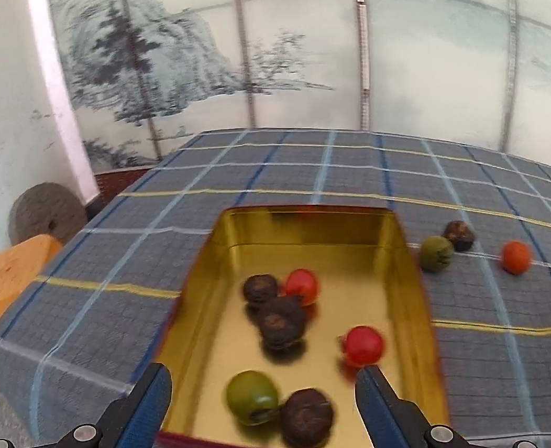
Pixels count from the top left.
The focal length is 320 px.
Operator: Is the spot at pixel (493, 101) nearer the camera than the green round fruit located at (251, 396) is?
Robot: No.
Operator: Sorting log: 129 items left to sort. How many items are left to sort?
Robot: 129 items
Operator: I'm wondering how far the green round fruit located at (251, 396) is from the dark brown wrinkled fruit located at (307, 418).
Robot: 1.4 inches.
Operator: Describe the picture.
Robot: A gold-lined rectangular container holding red, green and dark brown round items sits on a plaid-covered surface, with a few more round items beside it and painted panels behind.
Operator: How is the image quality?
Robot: The image is fairly soft and low in detail, but the main objects are clear.
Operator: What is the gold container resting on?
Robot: a plaid-covered table
